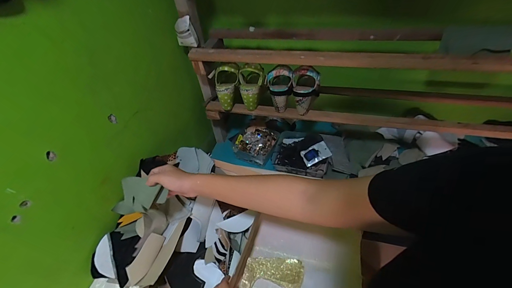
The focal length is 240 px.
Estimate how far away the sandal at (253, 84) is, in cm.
76.1
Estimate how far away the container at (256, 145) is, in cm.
97.2
